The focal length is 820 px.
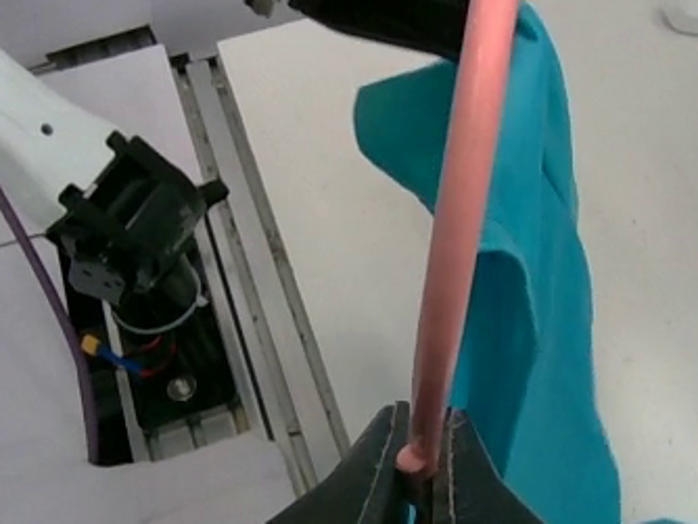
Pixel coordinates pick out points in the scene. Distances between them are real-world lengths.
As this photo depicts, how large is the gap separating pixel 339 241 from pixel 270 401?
143 mm

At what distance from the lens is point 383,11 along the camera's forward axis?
0.30 metres

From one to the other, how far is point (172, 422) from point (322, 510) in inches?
19.94

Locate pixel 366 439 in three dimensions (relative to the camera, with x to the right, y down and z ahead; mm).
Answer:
(3, 26, 119)

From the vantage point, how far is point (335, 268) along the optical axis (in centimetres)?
64.1

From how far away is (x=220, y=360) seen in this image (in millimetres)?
600

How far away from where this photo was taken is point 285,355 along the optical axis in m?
0.61

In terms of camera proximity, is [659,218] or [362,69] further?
[362,69]

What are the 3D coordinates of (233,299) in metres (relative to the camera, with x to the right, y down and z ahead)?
(-0.087, 0.030, 0.644)

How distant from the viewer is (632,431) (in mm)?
525

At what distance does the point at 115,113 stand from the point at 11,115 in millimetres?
281

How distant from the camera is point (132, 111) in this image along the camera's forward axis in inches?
30.25

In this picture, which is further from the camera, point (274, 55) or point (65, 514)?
point (274, 55)

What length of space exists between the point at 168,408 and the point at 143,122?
289 millimetres

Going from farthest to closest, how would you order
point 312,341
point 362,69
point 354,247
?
point 362,69, point 354,247, point 312,341

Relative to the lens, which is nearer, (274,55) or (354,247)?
(354,247)

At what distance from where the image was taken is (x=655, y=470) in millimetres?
507

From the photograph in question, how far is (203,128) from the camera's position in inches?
30.12

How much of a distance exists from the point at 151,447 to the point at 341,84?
368 millimetres

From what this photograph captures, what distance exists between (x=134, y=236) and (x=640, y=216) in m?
0.38

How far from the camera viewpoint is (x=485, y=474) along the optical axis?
0.10 m

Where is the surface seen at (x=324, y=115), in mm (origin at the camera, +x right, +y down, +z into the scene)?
(-19, -127, 741)

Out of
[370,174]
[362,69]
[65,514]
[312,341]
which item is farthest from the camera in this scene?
[362,69]
